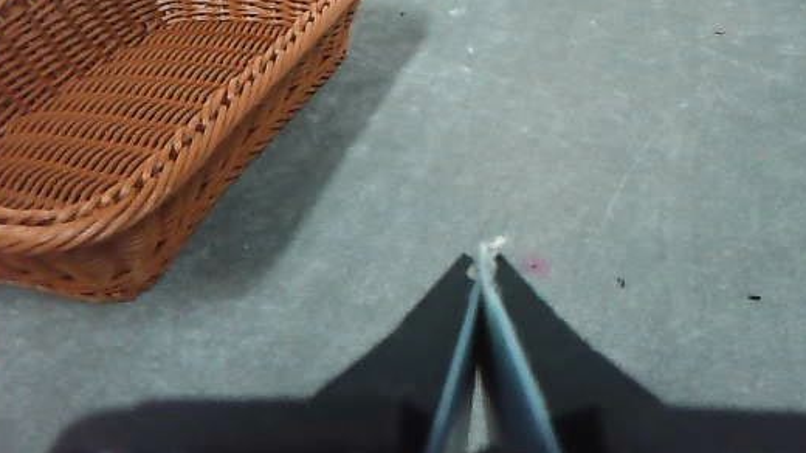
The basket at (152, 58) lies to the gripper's left.
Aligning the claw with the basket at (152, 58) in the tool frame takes 20.7 centimeters to the left and 4.2 centimeters down.
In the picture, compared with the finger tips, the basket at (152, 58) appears higher.
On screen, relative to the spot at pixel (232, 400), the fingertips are higher.
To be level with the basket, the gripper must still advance 30.6 centimeters.
